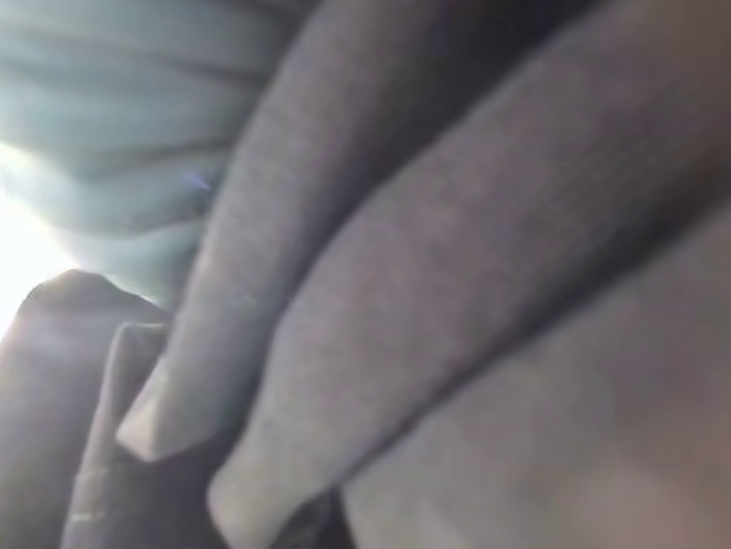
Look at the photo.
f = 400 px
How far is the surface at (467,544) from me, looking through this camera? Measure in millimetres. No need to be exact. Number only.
65
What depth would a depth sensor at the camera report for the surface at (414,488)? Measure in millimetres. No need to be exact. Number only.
71
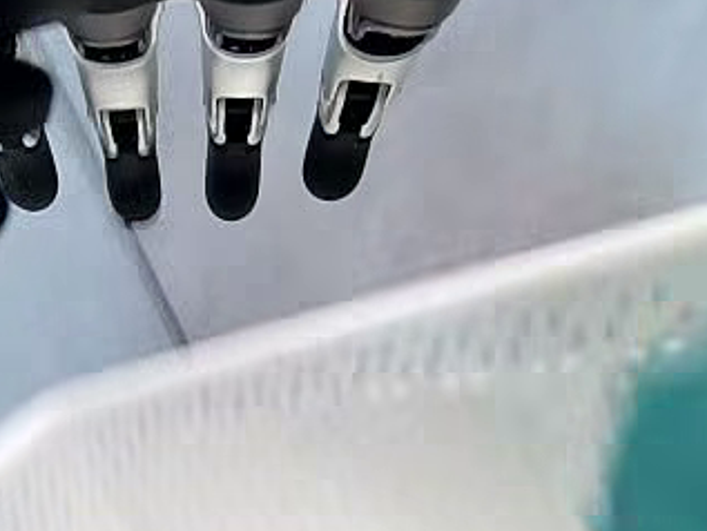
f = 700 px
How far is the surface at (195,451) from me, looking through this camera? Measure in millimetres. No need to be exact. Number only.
291
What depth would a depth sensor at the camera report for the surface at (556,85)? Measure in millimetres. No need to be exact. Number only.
403
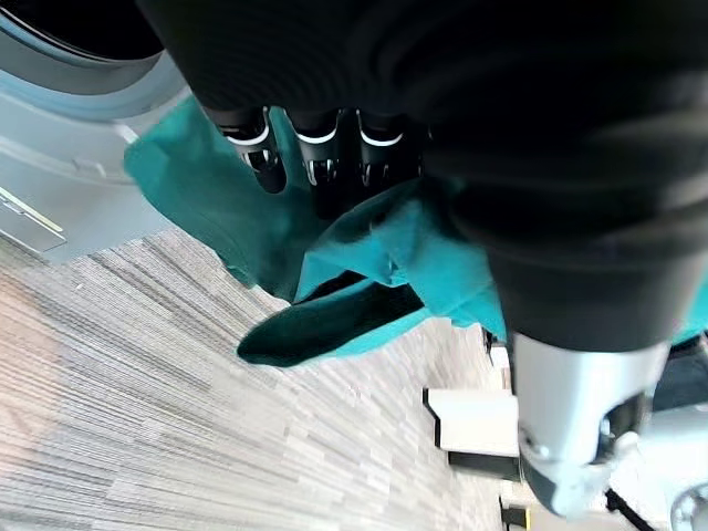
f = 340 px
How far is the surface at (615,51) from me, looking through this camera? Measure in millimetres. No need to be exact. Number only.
45
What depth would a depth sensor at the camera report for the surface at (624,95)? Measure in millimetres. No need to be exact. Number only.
47
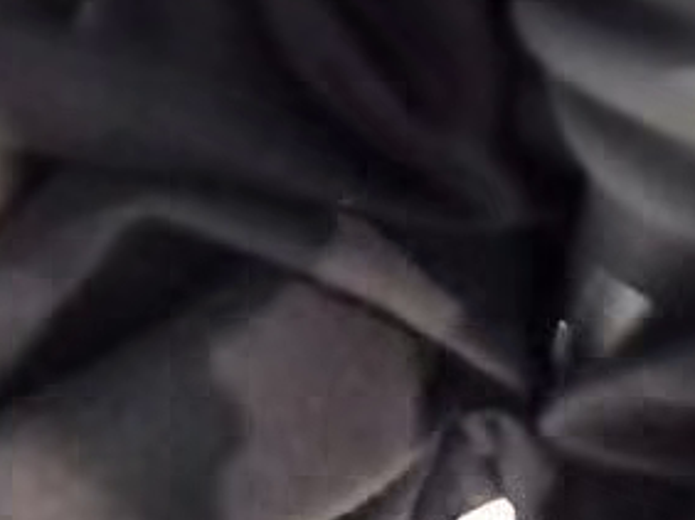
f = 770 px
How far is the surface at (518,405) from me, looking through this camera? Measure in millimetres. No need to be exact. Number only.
89
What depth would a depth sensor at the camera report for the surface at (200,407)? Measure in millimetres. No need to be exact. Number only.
83
